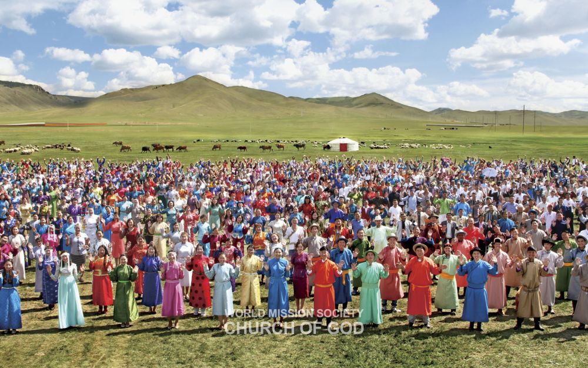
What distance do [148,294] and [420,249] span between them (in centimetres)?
610

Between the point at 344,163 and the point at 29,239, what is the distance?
29111 millimetres

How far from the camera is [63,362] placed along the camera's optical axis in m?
8.51

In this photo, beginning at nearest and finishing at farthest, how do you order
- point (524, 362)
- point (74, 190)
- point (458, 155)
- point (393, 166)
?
point (524, 362)
point (74, 190)
point (393, 166)
point (458, 155)

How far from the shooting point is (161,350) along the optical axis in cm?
895

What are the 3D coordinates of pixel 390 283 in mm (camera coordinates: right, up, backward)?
(2215, -2290, -10844)

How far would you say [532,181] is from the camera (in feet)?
75.6

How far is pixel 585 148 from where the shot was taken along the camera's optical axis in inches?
2697

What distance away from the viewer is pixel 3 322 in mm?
9688

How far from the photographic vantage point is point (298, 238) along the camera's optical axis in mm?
12945

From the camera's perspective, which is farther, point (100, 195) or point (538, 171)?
point (538, 171)

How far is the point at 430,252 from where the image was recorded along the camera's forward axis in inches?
473

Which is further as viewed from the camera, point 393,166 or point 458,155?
point 458,155

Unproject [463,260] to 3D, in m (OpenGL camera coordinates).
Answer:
(3.52, -1.59, -9.80)

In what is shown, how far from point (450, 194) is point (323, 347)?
1161cm

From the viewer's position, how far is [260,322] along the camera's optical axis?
10.3 meters

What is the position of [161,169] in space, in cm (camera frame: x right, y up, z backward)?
(-873, 97, -3098)

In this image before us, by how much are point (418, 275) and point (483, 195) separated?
432 inches

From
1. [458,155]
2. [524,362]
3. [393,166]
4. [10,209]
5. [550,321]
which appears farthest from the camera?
[458,155]

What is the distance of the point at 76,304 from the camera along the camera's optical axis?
32.8 ft

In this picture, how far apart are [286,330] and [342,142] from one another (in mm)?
52986

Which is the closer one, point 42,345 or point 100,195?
point 42,345

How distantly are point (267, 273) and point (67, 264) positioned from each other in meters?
4.27
